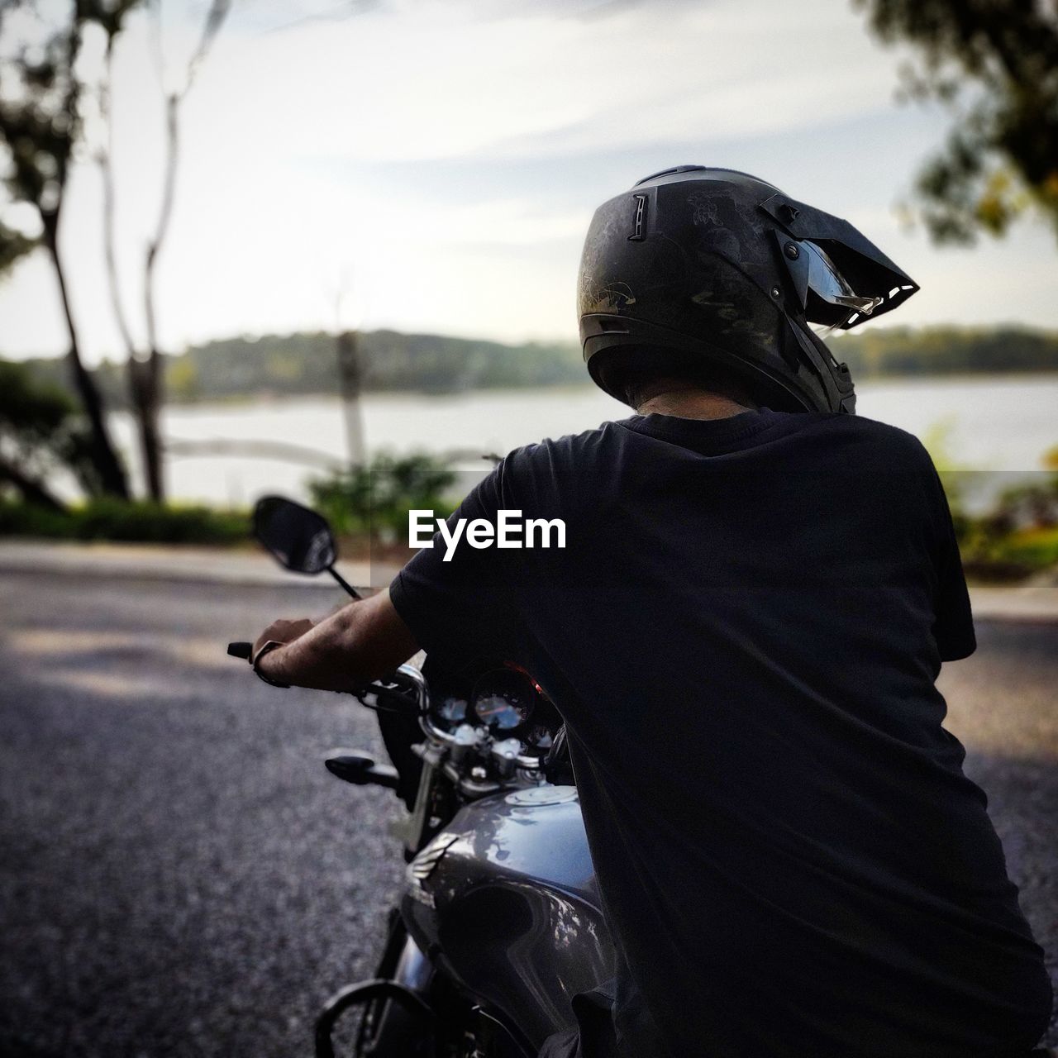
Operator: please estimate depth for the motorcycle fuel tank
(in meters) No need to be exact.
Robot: I'd estimate 1.9 m.
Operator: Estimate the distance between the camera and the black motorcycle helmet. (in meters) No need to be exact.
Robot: Around 1.9 m.
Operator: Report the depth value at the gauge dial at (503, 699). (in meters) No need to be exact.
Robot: About 2.0 m.
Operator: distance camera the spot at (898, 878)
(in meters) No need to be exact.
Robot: I'd say 1.6 m.
